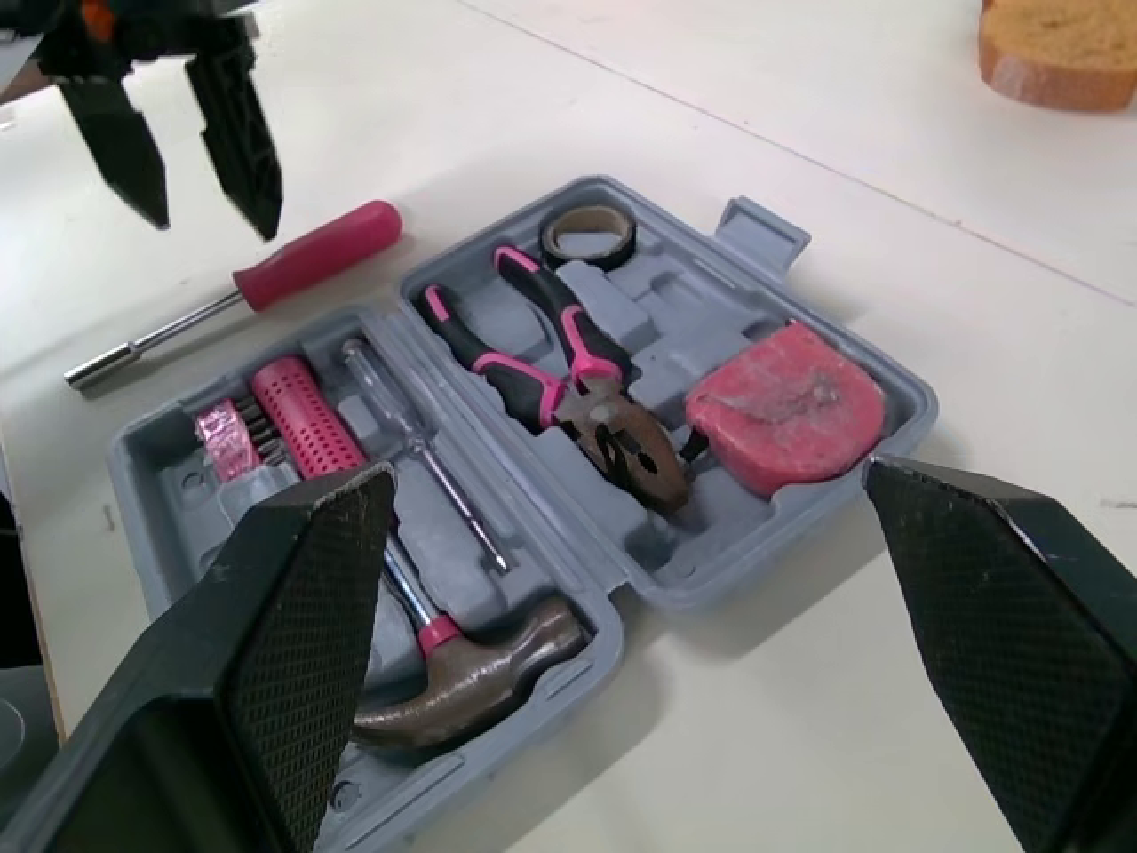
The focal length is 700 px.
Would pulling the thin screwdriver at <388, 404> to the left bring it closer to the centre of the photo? No.
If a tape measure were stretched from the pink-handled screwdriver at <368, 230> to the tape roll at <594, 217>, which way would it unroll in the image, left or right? Right.
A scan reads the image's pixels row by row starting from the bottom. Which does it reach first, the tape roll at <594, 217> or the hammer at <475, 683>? The hammer.
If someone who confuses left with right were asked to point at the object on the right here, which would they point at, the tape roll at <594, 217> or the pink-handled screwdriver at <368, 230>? The pink-handled screwdriver.
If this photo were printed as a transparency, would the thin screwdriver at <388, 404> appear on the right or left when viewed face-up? Left.
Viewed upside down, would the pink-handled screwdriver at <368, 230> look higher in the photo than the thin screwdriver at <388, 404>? No.
